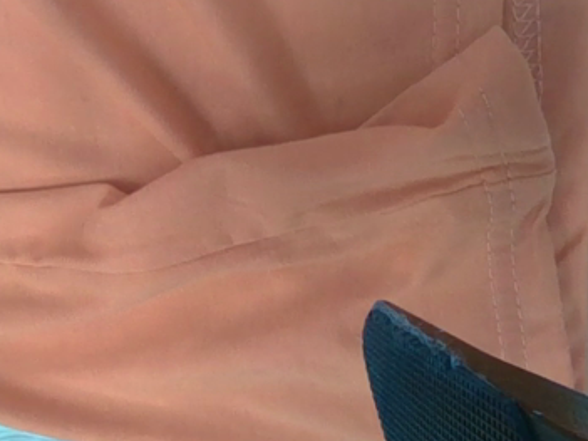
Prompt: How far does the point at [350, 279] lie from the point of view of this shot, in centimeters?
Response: 23.0 centimeters.

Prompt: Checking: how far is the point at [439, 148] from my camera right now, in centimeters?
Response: 21.1 centimeters.

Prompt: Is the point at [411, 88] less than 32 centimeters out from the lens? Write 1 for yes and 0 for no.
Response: 1

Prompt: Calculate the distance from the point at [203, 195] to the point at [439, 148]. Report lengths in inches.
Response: 2.8 inches.

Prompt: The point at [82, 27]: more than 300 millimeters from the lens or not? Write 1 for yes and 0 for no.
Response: 0

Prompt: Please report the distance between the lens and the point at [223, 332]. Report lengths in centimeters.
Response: 24.5 centimeters.

